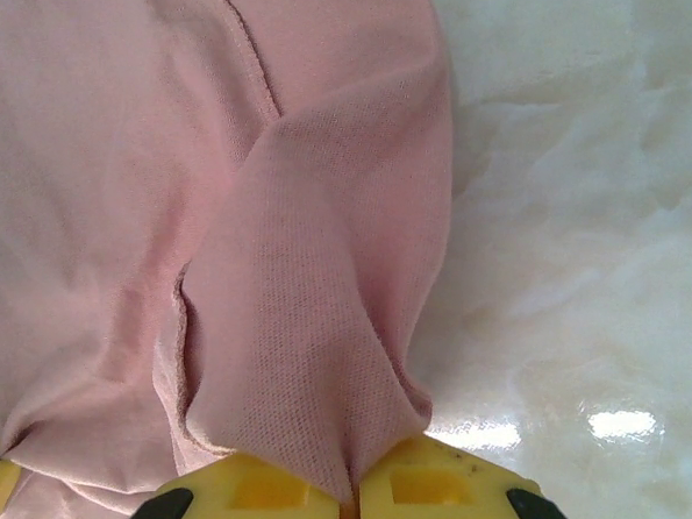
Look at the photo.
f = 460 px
[request] The spot at pixel [499, 35]: more than 90 millimeters from the lens or not?
[reply] Yep.
[request] Let me know the depth of the spot at pixel [561, 439].
[reply] 149 millimeters.
[request] Please determine whether the spot at pixel [573, 328] is closer to the camera than the spot at pixel [214, 491].
[reply] Nope.
[request] what depth is the spot at pixel [271, 38] at
[reply] 155 millimeters.
[request] The spot at pixel [54, 54] or the spot at pixel [357, 157], which one's closer?
[reply] The spot at pixel [357, 157].
